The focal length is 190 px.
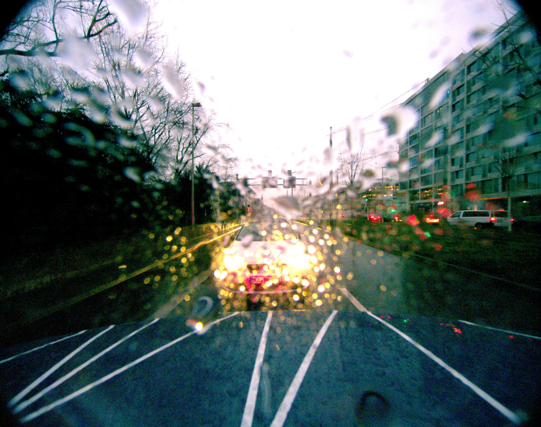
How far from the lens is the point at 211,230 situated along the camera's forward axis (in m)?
14.4

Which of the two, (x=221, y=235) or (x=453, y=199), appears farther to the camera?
(x=453, y=199)

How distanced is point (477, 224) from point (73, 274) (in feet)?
89.7

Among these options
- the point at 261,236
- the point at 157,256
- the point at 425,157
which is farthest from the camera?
the point at 425,157

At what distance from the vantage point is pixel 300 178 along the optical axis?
2857 centimetres

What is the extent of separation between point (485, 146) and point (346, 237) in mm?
42315

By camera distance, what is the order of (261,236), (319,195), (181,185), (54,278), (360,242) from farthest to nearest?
(319,195)
(181,185)
(360,242)
(261,236)
(54,278)

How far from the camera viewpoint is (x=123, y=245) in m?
5.89

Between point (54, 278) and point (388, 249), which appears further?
point (388, 249)

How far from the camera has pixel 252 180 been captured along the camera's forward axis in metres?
28.7

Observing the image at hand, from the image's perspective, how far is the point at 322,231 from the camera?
16252 millimetres

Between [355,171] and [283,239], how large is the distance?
37.1 feet

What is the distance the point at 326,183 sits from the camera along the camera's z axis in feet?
78.2

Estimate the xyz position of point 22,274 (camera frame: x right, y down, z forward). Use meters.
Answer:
(-4.60, 1.09, 3.50)

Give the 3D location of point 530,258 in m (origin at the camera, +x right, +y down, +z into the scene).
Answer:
(8.06, 1.33, 5.92)

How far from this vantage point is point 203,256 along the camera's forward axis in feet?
25.9

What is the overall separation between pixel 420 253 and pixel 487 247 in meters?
3.53

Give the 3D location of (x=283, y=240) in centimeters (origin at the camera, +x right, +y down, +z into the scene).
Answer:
(34, 70, 529)

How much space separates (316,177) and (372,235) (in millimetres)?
12988

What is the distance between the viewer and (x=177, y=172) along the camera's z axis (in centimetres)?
2812

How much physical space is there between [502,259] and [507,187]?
43.2ft

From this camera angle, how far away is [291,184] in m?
28.6

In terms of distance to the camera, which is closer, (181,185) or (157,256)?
(157,256)
